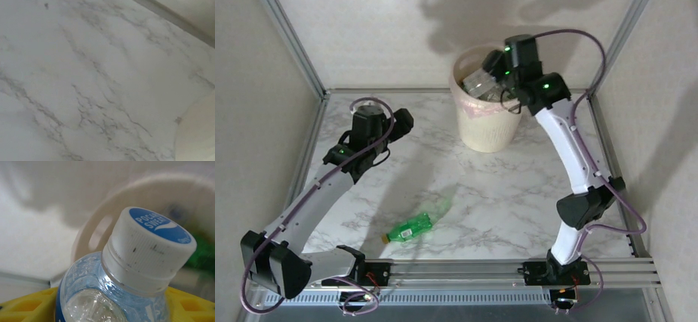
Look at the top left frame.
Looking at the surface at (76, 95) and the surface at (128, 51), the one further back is the surface at (128, 51).
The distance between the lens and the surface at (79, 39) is 0.438 metres.
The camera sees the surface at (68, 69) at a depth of 0.412 metres.
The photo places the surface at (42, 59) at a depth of 0.401 metres.
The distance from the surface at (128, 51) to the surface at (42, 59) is 0.128 metres.
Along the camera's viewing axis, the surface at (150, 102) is 0.448 metres out.
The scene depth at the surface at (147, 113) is 0.438 metres.
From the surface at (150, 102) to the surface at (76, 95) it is 0.107 metres.
